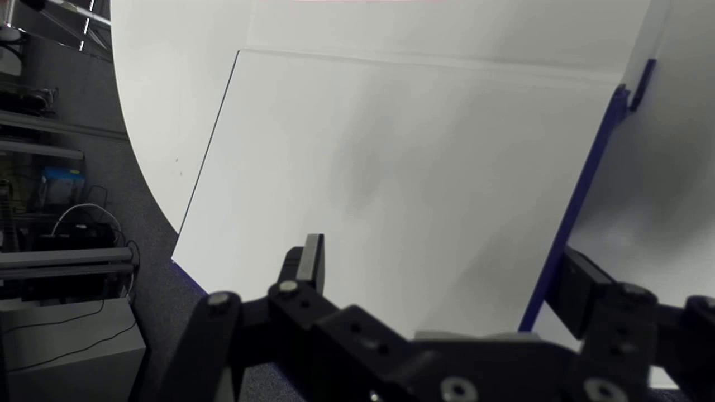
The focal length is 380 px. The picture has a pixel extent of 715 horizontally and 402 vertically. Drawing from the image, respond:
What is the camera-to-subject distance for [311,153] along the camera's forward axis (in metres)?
0.251

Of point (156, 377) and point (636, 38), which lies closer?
point (636, 38)

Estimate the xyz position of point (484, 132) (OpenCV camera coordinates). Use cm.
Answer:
(6.1, -3.2, 17.6)

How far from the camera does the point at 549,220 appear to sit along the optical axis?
153mm

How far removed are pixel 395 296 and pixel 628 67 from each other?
139 mm

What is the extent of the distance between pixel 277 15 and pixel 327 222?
0.169m

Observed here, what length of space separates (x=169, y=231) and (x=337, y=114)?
7.052ft

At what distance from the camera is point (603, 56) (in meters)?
0.147

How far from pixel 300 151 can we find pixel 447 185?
4.36 inches

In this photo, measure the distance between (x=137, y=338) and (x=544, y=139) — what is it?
246.9cm

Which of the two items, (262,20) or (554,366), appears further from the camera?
(262,20)

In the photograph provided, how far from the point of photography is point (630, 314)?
0.097 metres

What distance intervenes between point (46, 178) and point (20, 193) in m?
0.606

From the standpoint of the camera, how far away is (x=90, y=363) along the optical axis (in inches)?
76.81

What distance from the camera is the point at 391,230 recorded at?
20.5cm

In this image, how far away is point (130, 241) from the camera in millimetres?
2468

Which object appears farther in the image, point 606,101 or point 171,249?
point 171,249

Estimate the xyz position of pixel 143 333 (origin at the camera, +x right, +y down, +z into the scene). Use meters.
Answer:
(-1.227, 0.784, 2.259)

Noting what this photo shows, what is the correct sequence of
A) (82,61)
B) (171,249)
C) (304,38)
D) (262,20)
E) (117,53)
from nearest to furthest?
1. (304,38)
2. (262,20)
3. (117,53)
4. (171,249)
5. (82,61)

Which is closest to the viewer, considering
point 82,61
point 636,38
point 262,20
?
point 636,38

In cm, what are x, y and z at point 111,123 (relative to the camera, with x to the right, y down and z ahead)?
(-179.1, -57.4, 285.8)

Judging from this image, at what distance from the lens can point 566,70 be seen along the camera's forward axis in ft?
0.510

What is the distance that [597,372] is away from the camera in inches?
2.88
